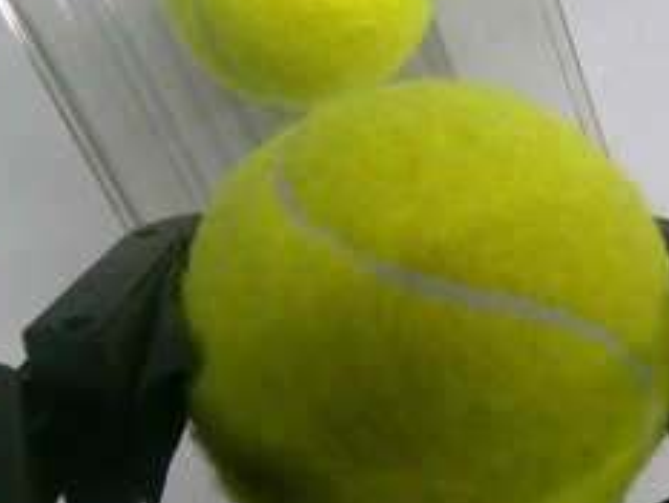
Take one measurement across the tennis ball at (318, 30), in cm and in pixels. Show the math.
Actual span ≈ 5.6 cm
Edges: (179, 30), (423, 30)
Span in the image = 423 − 179 = 244 px
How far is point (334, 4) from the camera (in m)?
0.128
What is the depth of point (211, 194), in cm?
19.5
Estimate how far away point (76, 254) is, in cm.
19.1
